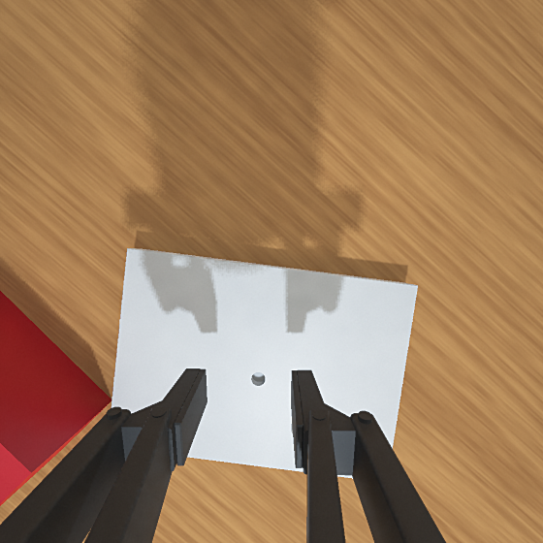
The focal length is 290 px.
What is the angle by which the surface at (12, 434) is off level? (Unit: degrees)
90 deg.
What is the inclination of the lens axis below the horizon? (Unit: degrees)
87 deg.
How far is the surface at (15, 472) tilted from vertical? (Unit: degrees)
90 deg.
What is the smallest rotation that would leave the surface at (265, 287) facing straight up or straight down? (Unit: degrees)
0 deg.
